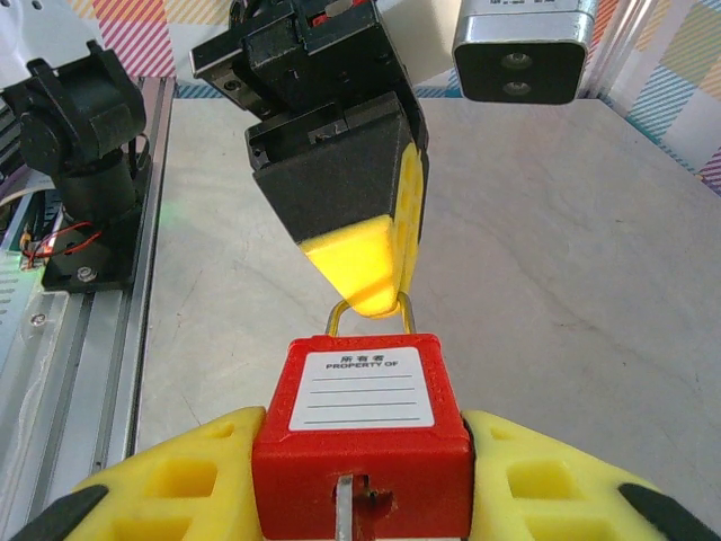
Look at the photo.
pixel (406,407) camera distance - 3 inches.
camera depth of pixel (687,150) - 26 inches.
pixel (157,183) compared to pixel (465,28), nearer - Pixel (465,28).
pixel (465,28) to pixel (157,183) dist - 16 inches.
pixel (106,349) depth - 13 inches.
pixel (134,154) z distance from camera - 19 inches.
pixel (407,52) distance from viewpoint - 7 inches.
